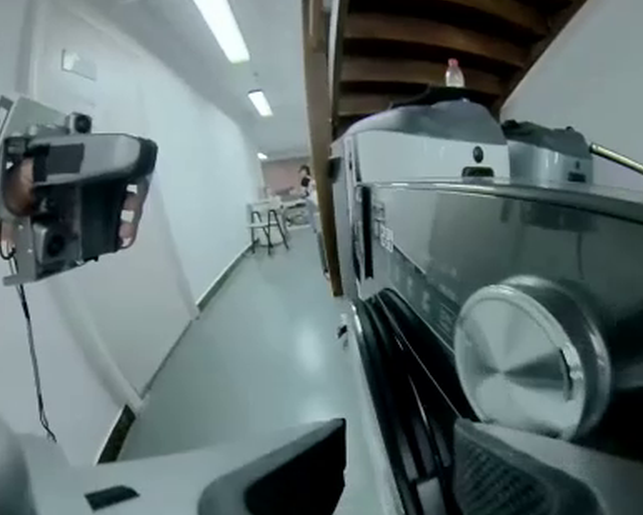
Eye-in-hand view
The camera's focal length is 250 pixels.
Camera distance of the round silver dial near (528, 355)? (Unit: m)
About 0.05 meters.

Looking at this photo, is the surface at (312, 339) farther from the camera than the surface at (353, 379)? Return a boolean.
True

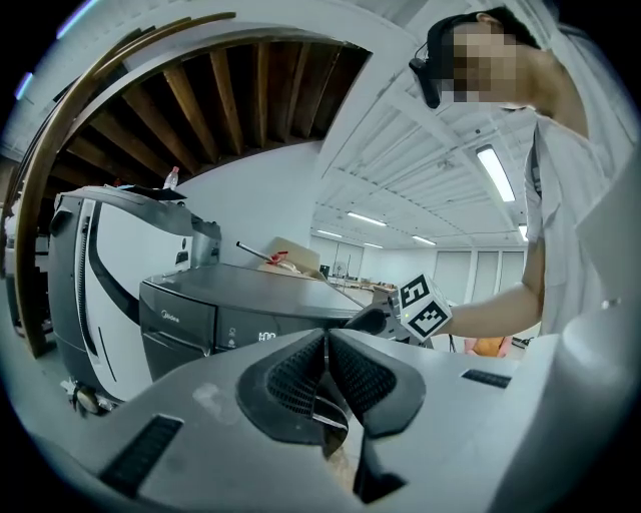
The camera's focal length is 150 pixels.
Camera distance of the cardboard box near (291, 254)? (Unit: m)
About 1.65 meters.

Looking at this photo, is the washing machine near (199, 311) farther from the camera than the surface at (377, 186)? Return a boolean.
False

